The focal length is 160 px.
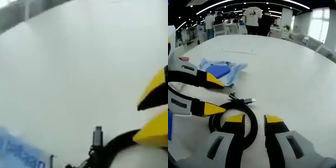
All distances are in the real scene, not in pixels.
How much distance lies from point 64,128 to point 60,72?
0.141 meters

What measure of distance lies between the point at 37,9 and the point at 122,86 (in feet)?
3.717

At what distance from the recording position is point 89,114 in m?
0.210

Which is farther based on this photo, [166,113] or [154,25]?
[154,25]

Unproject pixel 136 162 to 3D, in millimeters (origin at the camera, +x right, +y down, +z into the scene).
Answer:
(54, 78, 143)

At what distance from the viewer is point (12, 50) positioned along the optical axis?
51.9cm

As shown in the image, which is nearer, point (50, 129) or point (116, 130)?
point (116, 130)

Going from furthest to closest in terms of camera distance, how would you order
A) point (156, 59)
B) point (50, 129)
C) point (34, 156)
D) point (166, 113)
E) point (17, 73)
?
point (17, 73) > point (156, 59) > point (50, 129) > point (34, 156) > point (166, 113)

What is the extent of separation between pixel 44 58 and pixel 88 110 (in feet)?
0.733

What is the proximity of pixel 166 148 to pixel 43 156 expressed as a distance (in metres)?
0.126

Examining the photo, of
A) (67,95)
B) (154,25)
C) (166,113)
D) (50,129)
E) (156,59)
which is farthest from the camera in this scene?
(154,25)

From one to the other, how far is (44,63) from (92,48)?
0.376 ft

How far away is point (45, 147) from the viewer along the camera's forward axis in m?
0.182

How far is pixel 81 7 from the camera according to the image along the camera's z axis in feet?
2.896

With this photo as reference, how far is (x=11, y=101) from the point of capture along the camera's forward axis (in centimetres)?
27.3

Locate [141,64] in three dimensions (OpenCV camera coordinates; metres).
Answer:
(0.105, -0.038, 0.280)

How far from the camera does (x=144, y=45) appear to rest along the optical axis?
34.3 centimetres

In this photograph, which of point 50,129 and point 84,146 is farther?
point 50,129

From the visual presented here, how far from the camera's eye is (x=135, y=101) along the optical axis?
8.33 inches

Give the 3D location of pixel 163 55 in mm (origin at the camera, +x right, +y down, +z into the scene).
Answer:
(160, -62, 295)

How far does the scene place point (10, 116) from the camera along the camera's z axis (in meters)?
0.243

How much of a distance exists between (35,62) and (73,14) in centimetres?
47.7

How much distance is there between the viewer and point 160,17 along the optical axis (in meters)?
0.514
